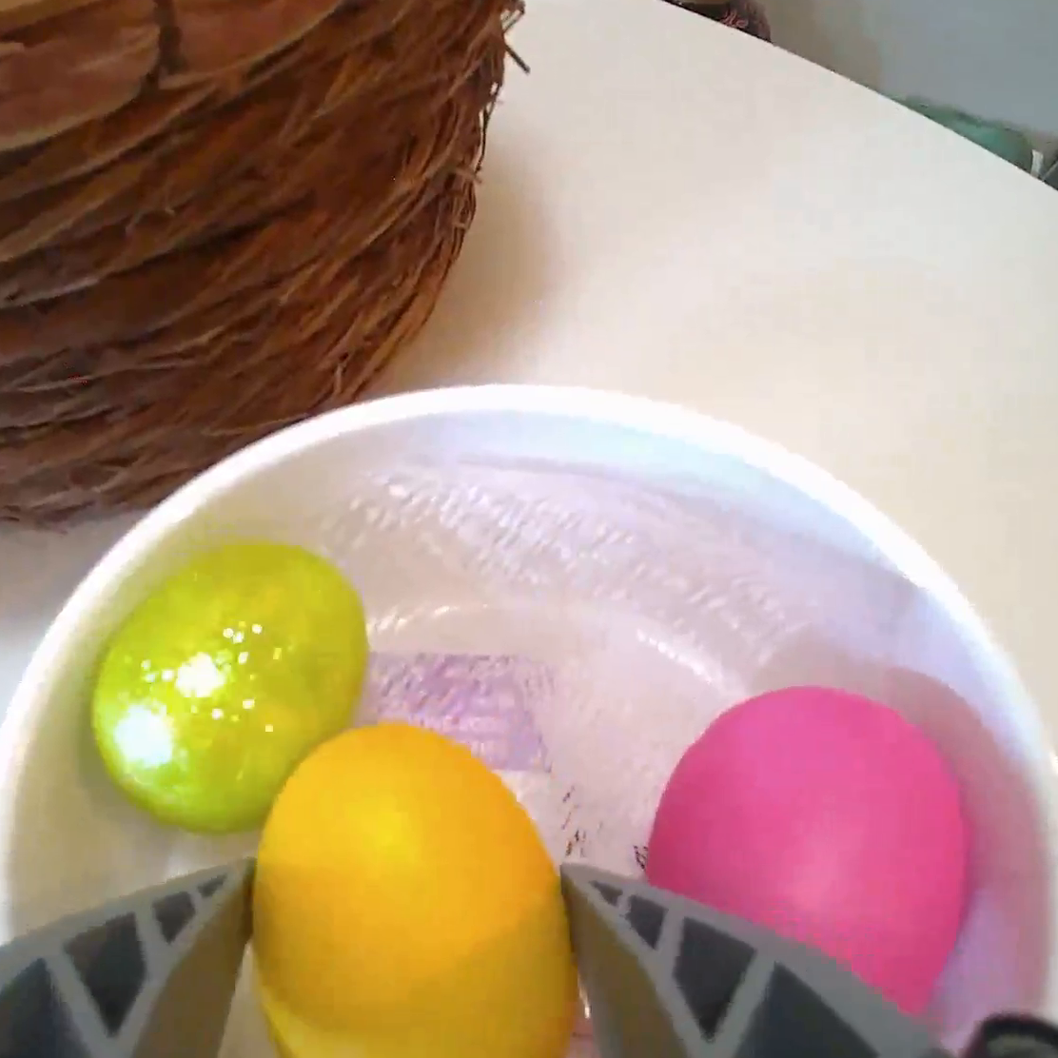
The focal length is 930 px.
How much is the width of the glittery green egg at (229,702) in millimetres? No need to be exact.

43

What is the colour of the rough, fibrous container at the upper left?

Brown.

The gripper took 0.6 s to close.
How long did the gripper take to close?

0.6 s.

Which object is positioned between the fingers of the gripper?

The yellow-orange egg.

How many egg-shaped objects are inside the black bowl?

Three, but the bowl is white.

